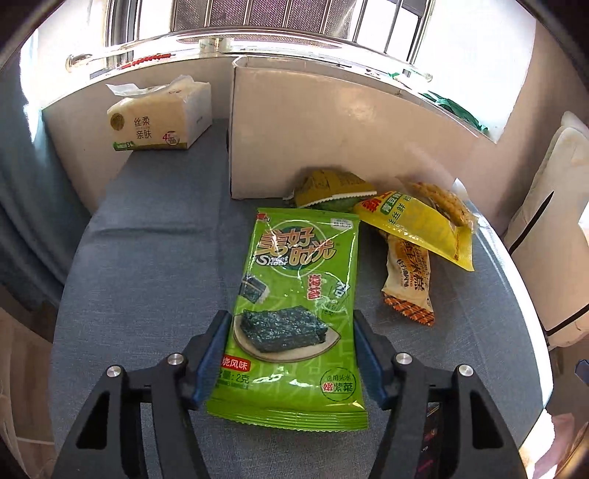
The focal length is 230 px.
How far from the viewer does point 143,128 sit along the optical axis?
21.4 centimetres

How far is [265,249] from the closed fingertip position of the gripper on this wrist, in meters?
0.041

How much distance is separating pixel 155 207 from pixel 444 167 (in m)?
0.317

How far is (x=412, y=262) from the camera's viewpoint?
0.537 feet

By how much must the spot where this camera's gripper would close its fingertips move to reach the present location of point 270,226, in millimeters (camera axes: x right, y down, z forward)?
(-13, -54, 18)

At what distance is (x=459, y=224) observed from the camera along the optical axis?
174 millimetres

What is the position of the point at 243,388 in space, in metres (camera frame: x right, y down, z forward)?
(-0.021, 0.060, 0.089)

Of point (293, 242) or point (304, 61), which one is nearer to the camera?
point (293, 242)

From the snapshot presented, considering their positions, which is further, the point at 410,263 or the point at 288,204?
the point at 288,204

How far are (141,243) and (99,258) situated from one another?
42mm

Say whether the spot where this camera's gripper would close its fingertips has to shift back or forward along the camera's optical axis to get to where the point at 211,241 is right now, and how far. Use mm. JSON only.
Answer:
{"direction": "forward", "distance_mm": 38}

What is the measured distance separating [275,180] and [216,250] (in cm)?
8.1

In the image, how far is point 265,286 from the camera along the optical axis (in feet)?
0.396

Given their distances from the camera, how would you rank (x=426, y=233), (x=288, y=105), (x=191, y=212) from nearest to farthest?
(x=288, y=105) → (x=426, y=233) → (x=191, y=212)

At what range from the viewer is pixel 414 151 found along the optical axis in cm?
18.7

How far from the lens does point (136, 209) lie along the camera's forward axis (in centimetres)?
17.6

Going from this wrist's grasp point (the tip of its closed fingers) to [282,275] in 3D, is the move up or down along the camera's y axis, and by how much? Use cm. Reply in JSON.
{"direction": "up", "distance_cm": 2.4}

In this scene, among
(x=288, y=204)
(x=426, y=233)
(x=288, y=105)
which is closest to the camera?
(x=288, y=105)

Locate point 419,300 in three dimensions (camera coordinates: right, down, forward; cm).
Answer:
(9.9, 3.4, 15.2)

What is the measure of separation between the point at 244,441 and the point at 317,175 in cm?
19.8

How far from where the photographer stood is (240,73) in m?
0.112

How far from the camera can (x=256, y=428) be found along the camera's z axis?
0.096 m

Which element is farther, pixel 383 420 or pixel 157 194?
pixel 157 194

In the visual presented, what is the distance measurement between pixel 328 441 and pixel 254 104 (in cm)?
22.1

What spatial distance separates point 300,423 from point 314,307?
5.9cm

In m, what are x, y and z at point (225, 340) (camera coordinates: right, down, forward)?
(-0.031, 0.040, 0.100)

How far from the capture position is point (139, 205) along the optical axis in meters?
0.180
